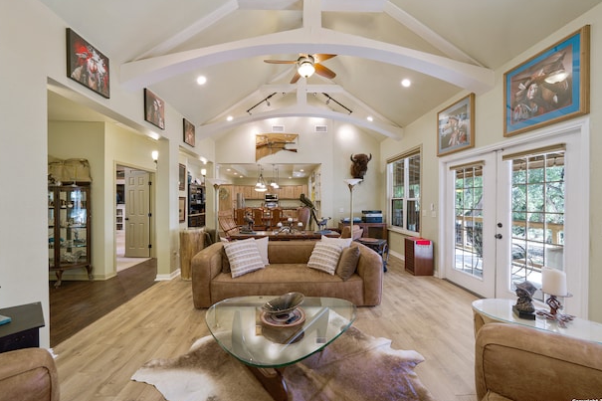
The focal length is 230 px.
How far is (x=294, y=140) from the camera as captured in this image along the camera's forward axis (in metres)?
6.63

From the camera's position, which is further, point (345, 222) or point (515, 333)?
point (345, 222)

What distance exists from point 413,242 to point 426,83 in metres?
2.74

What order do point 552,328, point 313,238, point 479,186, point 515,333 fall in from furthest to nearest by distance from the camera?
point 313,238
point 479,186
point 552,328
point 515,333

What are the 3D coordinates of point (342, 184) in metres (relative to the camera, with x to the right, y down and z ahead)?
(1.16, -0.45, 6.64)

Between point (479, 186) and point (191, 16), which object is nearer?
point (191, 16)

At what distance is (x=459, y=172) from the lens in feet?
12.7

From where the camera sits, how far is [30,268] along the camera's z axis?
5.88 feet

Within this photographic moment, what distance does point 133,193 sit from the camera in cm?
555

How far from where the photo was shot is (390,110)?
5150 mm

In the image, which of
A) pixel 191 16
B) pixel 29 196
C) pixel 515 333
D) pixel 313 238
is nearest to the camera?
pixel 515 333

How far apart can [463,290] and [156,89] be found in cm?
553

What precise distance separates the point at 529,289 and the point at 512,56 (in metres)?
2.66

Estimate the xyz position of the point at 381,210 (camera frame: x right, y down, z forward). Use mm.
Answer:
(2238, 273, 6616)

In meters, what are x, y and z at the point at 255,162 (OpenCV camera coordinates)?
(-1.32, -1.09, 6.66)

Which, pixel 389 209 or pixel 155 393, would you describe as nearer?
pixel 155 393

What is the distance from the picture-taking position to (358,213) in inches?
261

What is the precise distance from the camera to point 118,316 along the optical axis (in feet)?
8.72

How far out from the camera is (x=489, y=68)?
9.98 feet

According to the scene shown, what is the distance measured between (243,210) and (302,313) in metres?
7.10

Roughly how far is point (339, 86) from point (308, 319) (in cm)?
503

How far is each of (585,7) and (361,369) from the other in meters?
3.55

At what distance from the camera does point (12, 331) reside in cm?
122
